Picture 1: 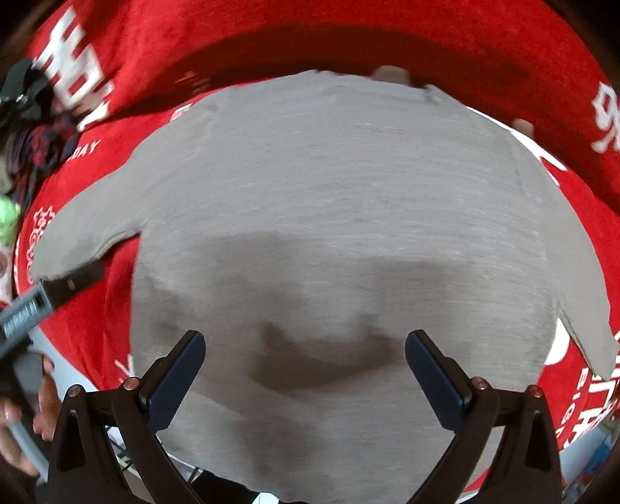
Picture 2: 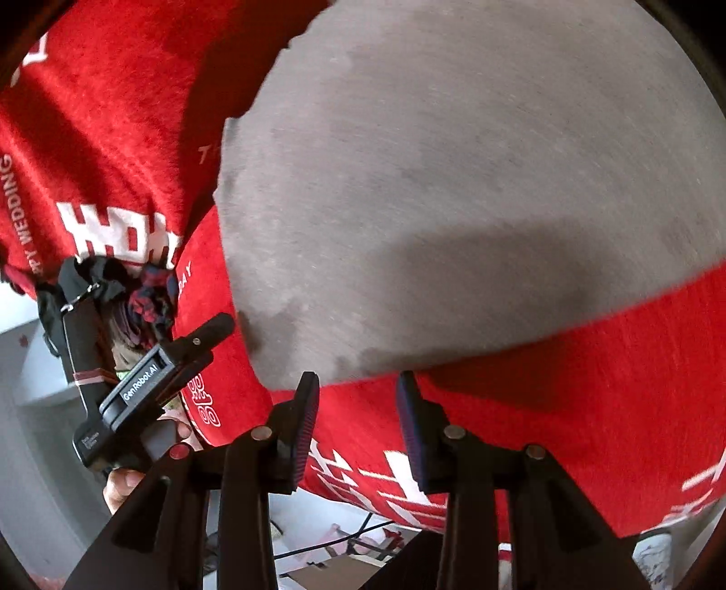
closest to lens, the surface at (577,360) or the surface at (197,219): surface at (577,360)
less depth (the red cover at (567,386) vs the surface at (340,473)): red cover at (567,386)
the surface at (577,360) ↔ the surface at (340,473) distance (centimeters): 23
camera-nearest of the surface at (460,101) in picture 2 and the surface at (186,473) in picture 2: surface at (186,473) in picture 2
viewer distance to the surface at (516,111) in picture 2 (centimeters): 8
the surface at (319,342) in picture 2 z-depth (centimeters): 18
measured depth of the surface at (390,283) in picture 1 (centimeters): 17
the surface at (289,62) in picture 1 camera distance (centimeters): 21
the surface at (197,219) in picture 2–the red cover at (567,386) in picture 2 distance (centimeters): 51
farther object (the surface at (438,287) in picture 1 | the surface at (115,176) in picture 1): surface at (115,176) in picture 1
